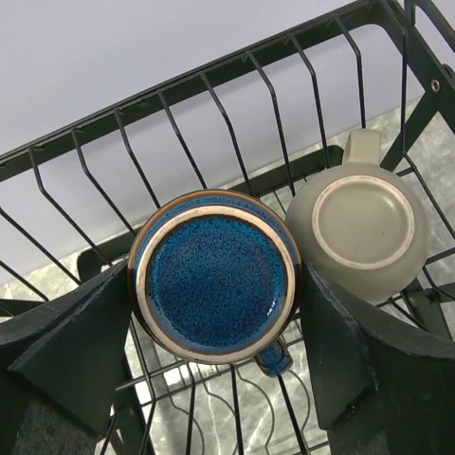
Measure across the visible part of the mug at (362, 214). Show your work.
Actual span ≈ 5.6 cm
Opposite edges: (318, 175), (421, 266)
Span in pixels = √((421 - 318)² + (266 - 175)²) = 137 px
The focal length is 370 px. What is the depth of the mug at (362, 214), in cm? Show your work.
Depth = focal length × actual span / span in pixels = 370 × 5.6 / 137 = 15.1 cm
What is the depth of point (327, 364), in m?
0.098
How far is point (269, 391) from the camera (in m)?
0.369
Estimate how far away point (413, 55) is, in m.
0.180
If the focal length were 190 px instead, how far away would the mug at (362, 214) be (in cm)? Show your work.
Depth = focal length × actual span / span in pixels = 190 × 5.6 / 137 = 7.8 cm
